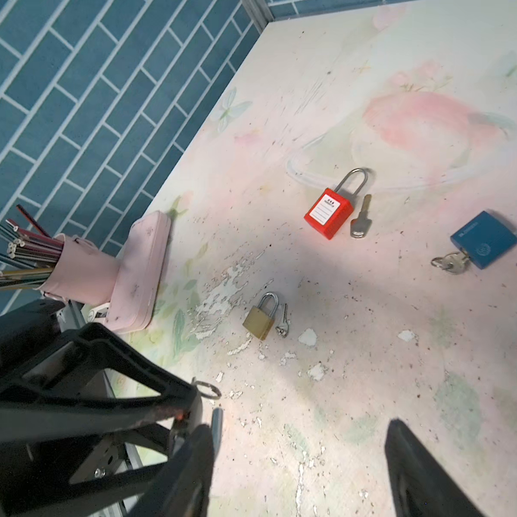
Which way across the photo must the small key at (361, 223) be dragged so that it reaches the brass padlock at (257, 324)? Select right or left.
(a) right
(b) left
b
From the red plastic padlock at (332, 209), is the gripper toward the left or right edge of the image?
(a) right
(b) left
b
In the image, to move the brass padlock at (257, 324) to the red plastic padlock at (332, 209), is the direction down or up?
(a) up
(b) down
a
